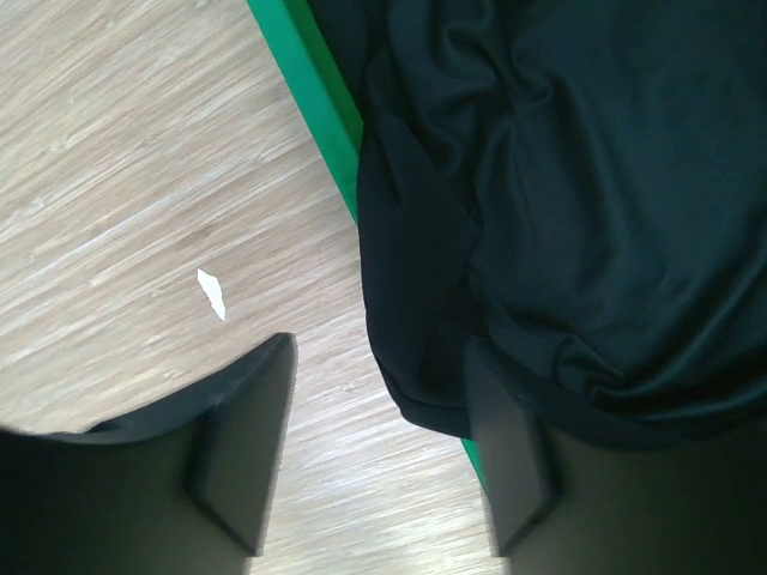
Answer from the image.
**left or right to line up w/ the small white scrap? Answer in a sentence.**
The lateral correction needed for the small white scrap is to the left.

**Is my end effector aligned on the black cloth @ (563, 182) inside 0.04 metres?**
nope

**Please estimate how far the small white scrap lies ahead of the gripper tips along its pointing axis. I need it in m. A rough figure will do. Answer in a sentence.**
The approach depth from the fingertips to the small white scrap is about 0.08 metres.

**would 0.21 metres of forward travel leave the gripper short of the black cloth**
nope

